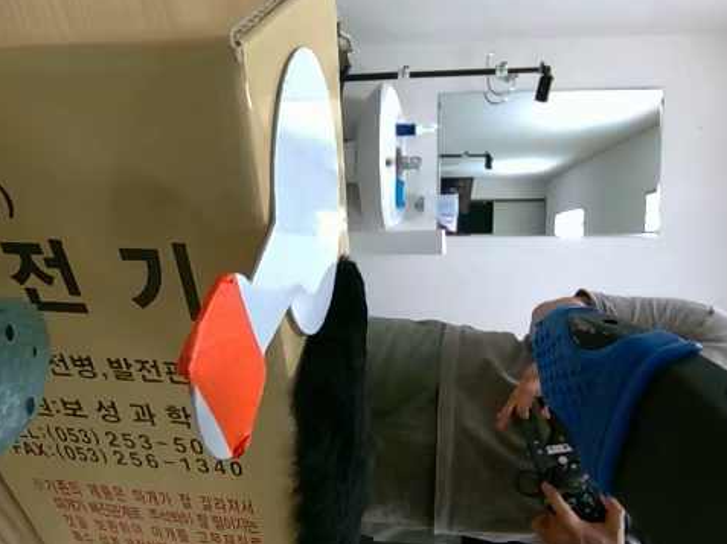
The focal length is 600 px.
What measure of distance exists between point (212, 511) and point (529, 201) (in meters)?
2.58

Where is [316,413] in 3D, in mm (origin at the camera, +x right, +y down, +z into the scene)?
(-12, 37, 152)

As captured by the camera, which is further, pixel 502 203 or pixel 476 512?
pixel 502 203

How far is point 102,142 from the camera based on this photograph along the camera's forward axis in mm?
110

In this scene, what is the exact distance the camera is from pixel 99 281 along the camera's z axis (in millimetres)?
132

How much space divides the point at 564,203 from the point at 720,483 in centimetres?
265.7

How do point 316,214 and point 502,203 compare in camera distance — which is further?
point 502,203

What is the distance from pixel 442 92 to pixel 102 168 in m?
2.50

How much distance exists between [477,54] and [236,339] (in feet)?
8.29

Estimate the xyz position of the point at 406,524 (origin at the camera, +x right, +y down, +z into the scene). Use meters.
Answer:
(0.075, 0.443, 1.023)

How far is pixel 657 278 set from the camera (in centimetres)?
235.2

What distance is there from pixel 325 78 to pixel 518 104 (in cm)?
250.7

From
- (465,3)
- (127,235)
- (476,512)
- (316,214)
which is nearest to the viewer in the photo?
(127,235)

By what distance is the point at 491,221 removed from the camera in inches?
103.27

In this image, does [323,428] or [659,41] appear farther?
[659,41]

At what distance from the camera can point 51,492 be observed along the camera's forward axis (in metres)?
0.18

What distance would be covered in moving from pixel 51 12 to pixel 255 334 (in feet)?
0.27

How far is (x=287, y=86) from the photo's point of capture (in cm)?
13.1

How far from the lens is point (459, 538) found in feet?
3.26

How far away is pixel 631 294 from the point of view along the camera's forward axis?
237.3cm

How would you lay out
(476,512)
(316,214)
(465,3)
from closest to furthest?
(316,214) → (476,512) → (465,3)

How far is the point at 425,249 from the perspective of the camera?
2255mm

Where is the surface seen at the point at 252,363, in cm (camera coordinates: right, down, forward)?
(-2.0, 1.7, 10.7)
